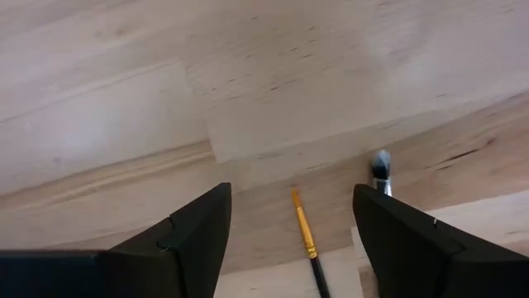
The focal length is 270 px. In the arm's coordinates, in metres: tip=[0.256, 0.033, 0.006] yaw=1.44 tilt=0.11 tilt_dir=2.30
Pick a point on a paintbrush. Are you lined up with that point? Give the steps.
Paintbrush: pixel (303, 224)
Going straight down, the gripper lands at: (289, 192)
Offset right in the image: about 0.007 m
Offset up in the image: about -0.016 m
Image right, in the arm's axes = (cos(yaw), sin(yaw)) = (cos(1.44), sin(1.44)) = (0.130, 0.991)
Image up, in the arm's axes = (-sin(yaw), cos(yaw)) = (-0.991, 0.130)
Move = offset right * image right + offset up * image up = 0.007 * (0.130, 0.991) + (-0.016) * (-0.991, 0.130) = (0.017, 0.005) m
Target = tip + move = (0.256, 0.033) + (0.017, 0.005) = (0.273, 0.038) m
Length of the move = sqrt(0.017^2 + 0.005^2) = 0.018 m
Lined up (within 0.02 m)? 0.018 < 0.02, so yes
